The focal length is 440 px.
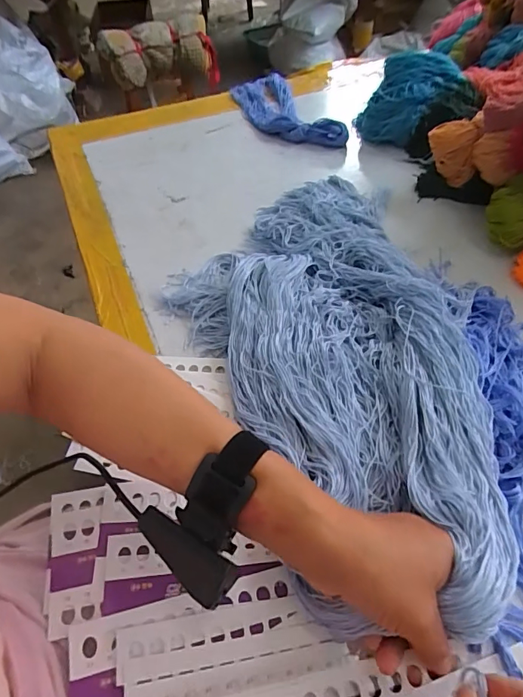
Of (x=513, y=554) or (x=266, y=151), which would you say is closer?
(x=513, y=554)

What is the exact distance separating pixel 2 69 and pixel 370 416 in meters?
2.29

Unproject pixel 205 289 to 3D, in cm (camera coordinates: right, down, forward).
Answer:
(-6.4, -6.7, 50.2)

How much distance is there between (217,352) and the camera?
1.493 feet

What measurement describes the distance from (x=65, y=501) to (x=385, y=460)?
0.26 meters

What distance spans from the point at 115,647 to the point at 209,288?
1.122 feet

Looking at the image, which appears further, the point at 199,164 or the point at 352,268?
the point at 199,164

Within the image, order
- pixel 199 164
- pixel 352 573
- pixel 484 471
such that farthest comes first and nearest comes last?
pixel 199 164 > pixel 484 471 > pixel 352 573

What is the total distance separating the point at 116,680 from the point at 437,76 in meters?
0.81

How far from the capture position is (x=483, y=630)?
0.26 metres

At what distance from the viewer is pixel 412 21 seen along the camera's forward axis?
7.455ft

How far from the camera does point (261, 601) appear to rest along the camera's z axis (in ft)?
1.03

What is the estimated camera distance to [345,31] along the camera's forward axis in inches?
87.58

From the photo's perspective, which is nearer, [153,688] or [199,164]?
[153,688]

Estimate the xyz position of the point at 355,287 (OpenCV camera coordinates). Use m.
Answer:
(0.101, -0.065, 0.473)

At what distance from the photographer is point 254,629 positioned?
30.4 centimetres

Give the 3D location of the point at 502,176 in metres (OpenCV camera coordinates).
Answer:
(0.298, -0.212, 0.547)

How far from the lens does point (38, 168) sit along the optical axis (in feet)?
6.38

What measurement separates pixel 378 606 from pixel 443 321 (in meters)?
0.25

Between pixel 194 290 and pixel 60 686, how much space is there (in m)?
0.36

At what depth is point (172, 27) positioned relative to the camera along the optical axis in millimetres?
1589

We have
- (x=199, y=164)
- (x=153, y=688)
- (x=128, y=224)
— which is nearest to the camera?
(x=153, y=688)

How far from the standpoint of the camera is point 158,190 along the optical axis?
25.56 inches
